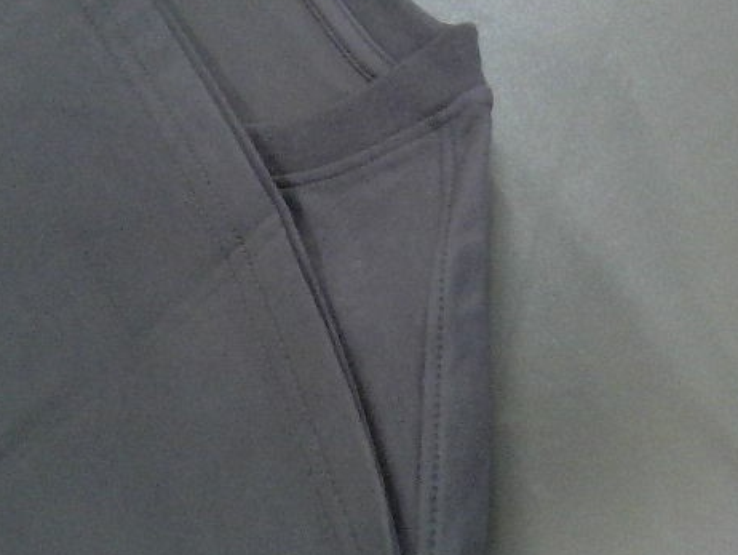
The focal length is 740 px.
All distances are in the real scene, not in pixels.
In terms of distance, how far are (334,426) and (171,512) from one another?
0.058m

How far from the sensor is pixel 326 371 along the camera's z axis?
8.42 inches

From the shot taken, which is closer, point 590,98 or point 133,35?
point 590,98

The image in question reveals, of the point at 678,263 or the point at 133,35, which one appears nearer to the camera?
the point at 678,263

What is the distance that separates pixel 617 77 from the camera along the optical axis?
0.704 ft

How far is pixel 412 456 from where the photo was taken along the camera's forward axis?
0.200 meters

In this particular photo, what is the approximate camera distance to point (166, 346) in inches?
9.06

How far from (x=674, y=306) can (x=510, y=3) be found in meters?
0.100

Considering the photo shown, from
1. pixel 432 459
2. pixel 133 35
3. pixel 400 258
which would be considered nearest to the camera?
pixel 432 459

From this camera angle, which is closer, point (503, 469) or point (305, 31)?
point (503, 469)

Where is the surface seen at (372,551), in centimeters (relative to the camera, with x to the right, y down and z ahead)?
(0.1, 7.5, 20.2)

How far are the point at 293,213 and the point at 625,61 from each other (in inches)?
4.18

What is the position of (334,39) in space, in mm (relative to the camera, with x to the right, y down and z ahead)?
(-11, -74, 229)

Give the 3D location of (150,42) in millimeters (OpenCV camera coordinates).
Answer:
(-72, -77, 242)

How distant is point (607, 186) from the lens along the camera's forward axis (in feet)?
0.696

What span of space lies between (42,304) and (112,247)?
0.031 metres

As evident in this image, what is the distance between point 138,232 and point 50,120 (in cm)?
5.3

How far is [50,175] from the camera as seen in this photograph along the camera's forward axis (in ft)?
0.816

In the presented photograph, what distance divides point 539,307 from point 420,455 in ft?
0.176

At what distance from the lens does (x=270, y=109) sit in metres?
0.229

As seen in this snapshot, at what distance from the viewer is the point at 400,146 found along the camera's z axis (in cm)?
21.9

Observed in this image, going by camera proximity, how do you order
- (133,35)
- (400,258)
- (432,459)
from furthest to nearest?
(133,35) > (400,258) > (432,459)

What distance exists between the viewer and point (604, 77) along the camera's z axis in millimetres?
215
